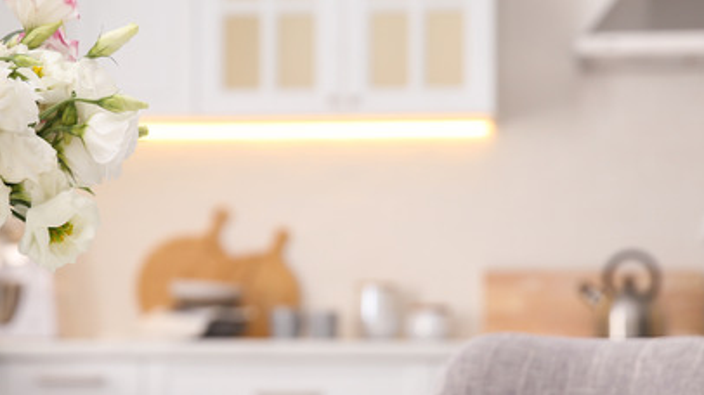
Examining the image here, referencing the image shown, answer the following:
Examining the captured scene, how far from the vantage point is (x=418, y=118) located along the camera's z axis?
13.5ft

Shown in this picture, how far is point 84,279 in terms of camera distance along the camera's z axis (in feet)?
14.5

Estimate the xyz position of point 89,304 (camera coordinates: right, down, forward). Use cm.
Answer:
(-77, 31, 442)

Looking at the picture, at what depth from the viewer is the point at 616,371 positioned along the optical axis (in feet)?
6.22

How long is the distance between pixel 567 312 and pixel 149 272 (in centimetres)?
119

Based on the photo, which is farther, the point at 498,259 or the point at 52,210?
the point at 498,259

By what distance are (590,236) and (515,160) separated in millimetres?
296

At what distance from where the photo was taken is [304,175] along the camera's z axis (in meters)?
4.37

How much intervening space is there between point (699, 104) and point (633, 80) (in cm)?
19

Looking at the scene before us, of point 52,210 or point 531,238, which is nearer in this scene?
point 52,210

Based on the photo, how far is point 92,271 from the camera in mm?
4424

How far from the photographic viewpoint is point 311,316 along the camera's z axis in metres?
4.20

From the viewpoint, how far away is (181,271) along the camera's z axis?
437cm

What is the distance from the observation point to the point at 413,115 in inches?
161

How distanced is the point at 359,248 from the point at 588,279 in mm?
647

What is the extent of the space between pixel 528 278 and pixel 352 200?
21.3 inches

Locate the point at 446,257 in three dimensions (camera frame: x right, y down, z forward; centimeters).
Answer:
(27, 17, 432)

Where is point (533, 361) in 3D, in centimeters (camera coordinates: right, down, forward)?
(23, 21, 195)

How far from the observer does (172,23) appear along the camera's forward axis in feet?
13.6

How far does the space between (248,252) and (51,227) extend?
3.20 m

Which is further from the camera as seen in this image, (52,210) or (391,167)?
(391,167)
